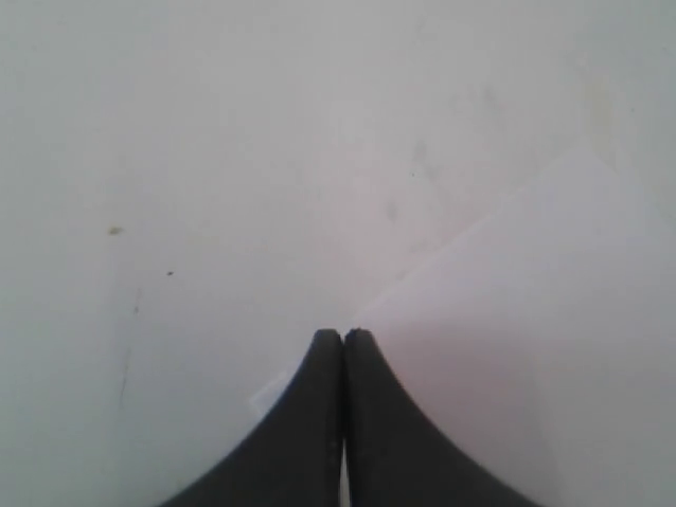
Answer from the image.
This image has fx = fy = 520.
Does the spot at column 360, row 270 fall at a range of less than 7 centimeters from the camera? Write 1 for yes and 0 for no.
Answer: 0
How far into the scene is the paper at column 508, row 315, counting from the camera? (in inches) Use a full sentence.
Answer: The camera sees the paper at column 508, row 315 at a depth of 7.2 inches.
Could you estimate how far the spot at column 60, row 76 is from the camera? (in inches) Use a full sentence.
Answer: The estimated depth of the spot at column 60, row 76 from the camera is 5.2 inches.
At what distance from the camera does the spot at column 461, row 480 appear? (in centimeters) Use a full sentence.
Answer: In camera coordinates, the spot at column 461, row 480 has a depth of 6.6 centimeters.
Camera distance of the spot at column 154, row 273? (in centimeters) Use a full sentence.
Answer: The spot at column 154, row 273 lies at roughly 12.6 centimeters from the camera.
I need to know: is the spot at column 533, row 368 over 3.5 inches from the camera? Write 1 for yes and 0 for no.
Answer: 1
